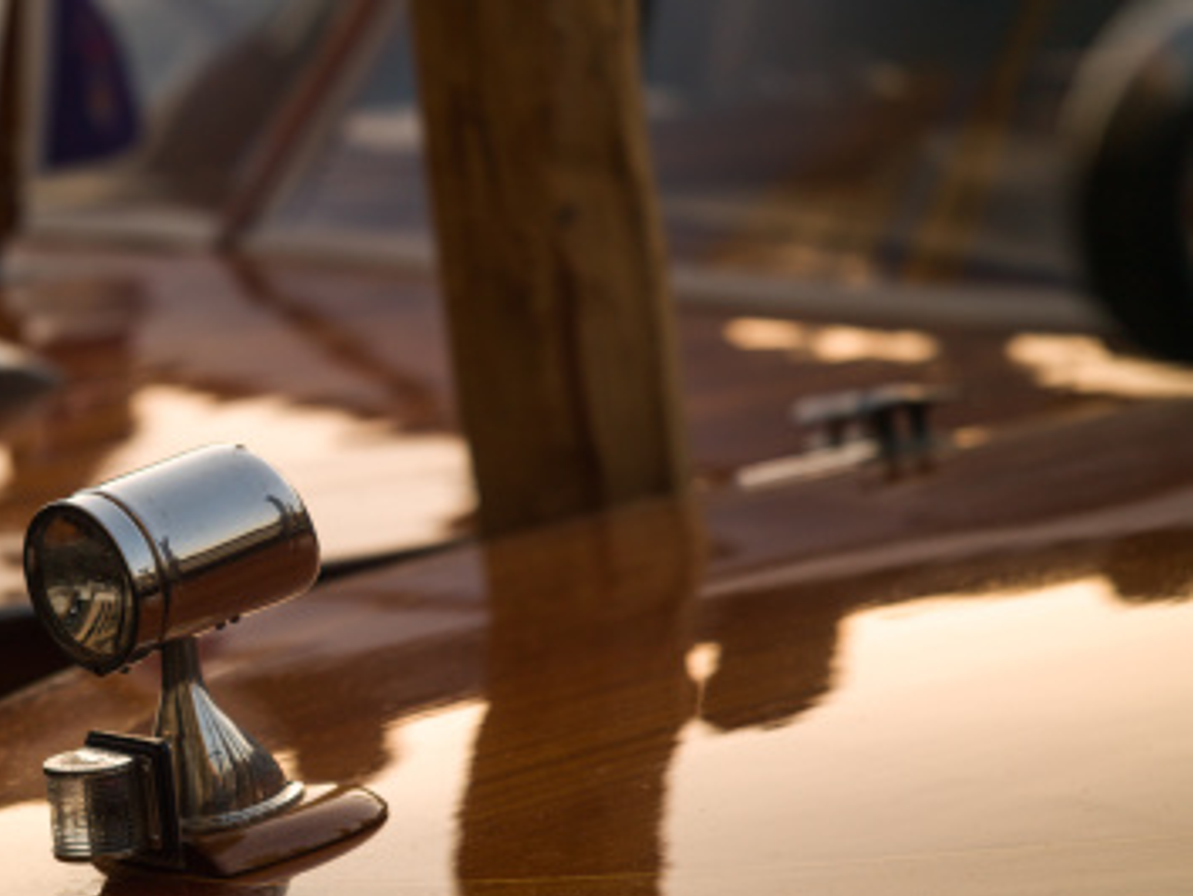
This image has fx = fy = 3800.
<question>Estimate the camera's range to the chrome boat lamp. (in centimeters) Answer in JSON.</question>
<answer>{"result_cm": 238}</answer>
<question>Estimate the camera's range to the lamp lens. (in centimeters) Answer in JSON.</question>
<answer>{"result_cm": 241}</answer>
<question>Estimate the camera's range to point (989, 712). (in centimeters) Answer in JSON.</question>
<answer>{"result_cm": 246}</answer>
